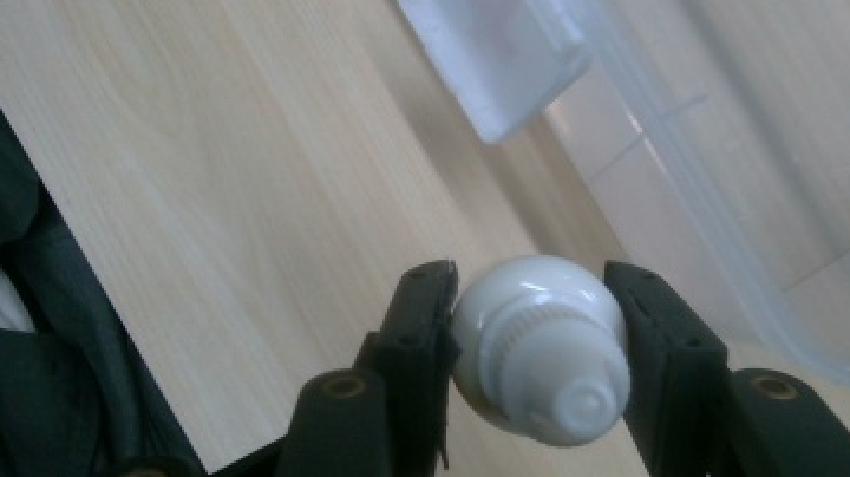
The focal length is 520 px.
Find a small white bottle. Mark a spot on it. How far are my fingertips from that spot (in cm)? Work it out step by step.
Where the fingertips would meet: pixel (518, 296), depth ~ 11.2 cm
Small white bottle: pixel (537, 319), depth ~ 7.5 cm
Ahead = object depth - fingertip depth = 7.5 - 11.2 = -3.7 cm
Right of the fingertips ~ 0.0 cm
Down from the fingertips ~ 0.1 cm
Total distance = sqrt(ahead**2 + right**2 + down**2) = sqrt((-3.7)**2 + 0.0**2 + 0.1**2) = 3.7 cm
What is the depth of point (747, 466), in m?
0.061
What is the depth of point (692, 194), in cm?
14.7
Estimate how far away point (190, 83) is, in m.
0.236
